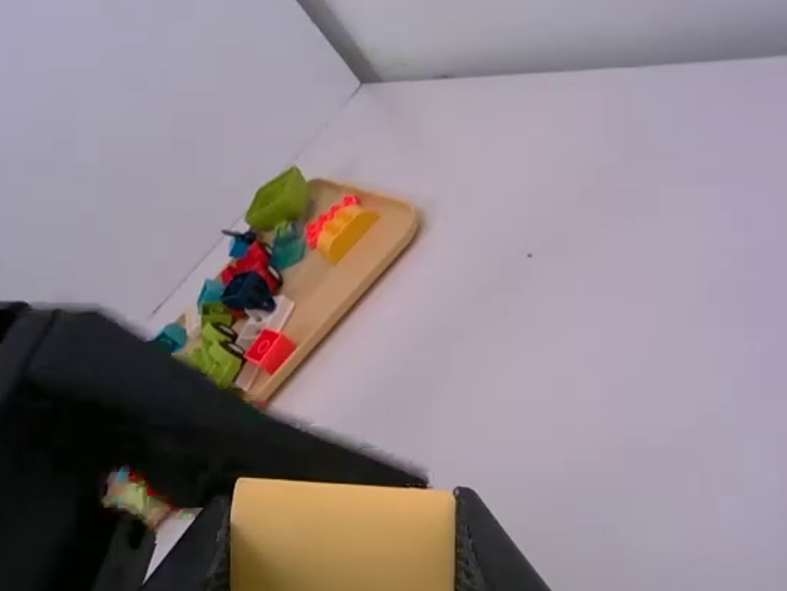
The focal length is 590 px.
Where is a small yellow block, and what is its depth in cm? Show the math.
Position in the image: (348, 224)
Endpoints: (322, 252), (363, 209)
Size in pixels = sqrt((363 - 322)^2 + (252 - 209)^2) = 59 px
Physical size ≈ 5.5 cm
Distance = focal length * physical size / size in pixels = 590 * 5.5 / 59 = 55.0 cm
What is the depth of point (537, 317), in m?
0.343
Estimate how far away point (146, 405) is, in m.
0.106
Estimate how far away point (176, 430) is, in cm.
10.6
